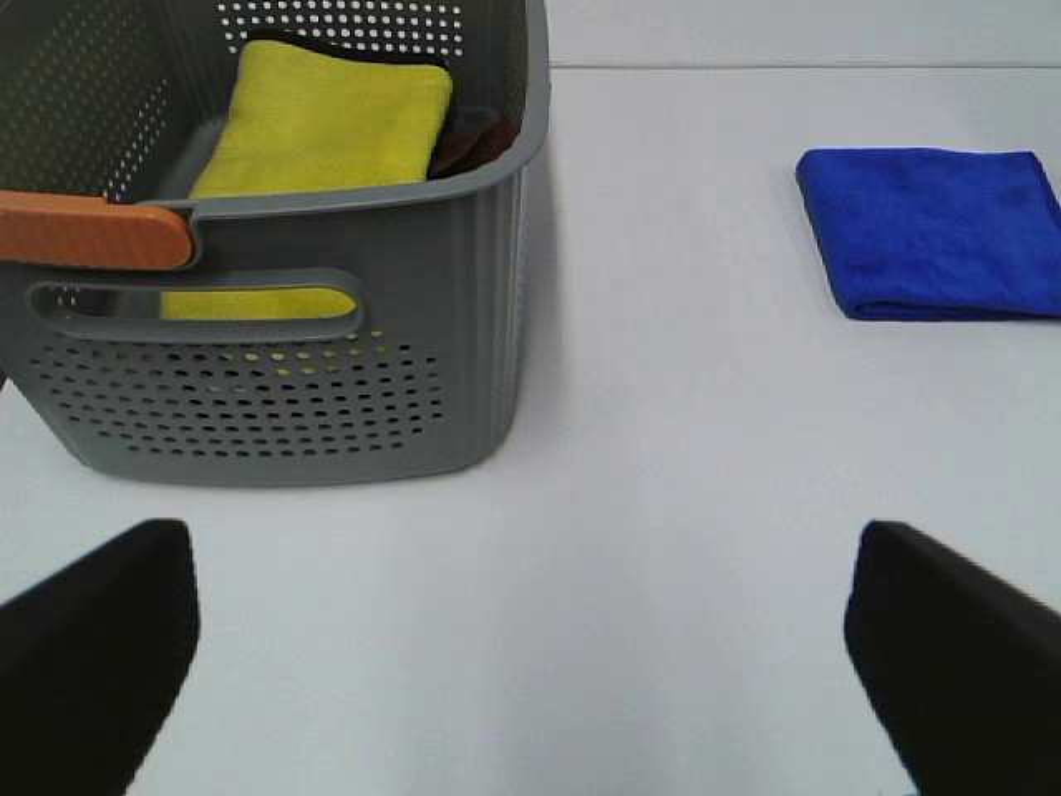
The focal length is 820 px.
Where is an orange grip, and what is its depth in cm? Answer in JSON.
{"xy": [92, 232], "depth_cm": 25.3}
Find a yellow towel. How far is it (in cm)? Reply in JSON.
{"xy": [324, 135], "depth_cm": 51.5}
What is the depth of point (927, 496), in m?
0.399
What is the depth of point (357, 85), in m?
0.544
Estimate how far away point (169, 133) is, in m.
0.539
